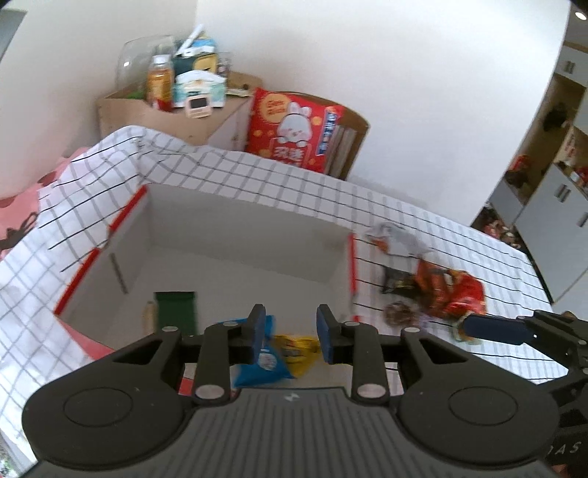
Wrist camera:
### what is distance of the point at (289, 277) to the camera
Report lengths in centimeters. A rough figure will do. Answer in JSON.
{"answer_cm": 40}

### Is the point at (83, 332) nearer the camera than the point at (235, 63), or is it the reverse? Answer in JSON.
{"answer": "point at (83, 332)"}

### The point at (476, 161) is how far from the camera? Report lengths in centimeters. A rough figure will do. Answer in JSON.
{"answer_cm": 111}

